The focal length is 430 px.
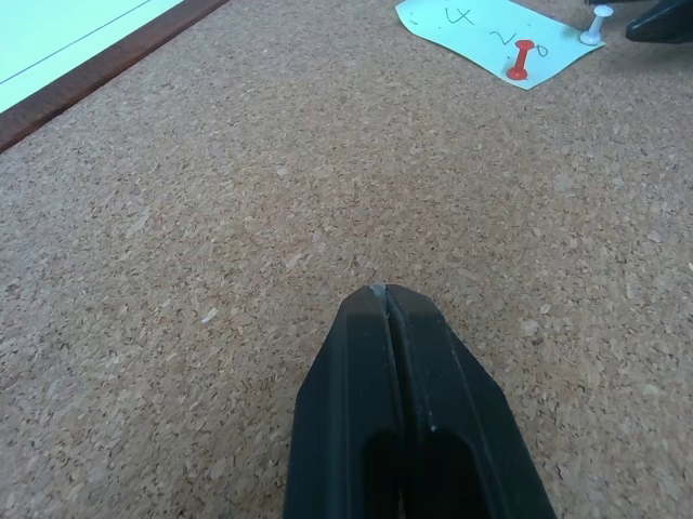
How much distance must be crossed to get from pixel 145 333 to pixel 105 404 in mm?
18

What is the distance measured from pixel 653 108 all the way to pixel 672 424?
0.114m

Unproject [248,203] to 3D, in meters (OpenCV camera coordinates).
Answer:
(-0.029, -0.018, 0.127)

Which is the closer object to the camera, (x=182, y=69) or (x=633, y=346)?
(x=633, y=346)

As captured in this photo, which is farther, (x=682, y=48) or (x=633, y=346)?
(x=682, y=48)

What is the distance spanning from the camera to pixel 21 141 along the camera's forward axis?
0.150 metres

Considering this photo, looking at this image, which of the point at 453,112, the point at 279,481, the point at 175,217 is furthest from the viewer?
the point at 453,112

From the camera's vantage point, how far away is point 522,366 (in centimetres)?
9.4

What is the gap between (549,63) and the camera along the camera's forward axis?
0.165 meters

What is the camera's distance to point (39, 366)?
9.9 cm

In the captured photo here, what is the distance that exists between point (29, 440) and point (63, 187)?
8.1cm

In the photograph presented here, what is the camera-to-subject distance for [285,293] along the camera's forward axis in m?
0.108

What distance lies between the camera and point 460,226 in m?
0.119

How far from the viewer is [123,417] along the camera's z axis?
0.091m

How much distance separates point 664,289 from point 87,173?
171mm

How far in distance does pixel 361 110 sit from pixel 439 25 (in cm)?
7.0

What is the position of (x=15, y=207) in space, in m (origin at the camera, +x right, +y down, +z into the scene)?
(-0.103, -0.018, 0.131)

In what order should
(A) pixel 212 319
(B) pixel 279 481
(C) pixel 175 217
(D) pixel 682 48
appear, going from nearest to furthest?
(B) pixel 279 481 → (A) pixel 212 319 → (C) pixel 175 217 → (D) pixel 682 48

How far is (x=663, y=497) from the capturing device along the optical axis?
3.09 inches

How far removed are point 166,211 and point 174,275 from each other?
0.97 inches

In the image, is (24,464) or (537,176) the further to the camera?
(537,176)

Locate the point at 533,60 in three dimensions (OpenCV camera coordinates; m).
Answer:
(0.074, -0.081, 0.167)

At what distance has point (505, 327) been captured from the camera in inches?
3.94
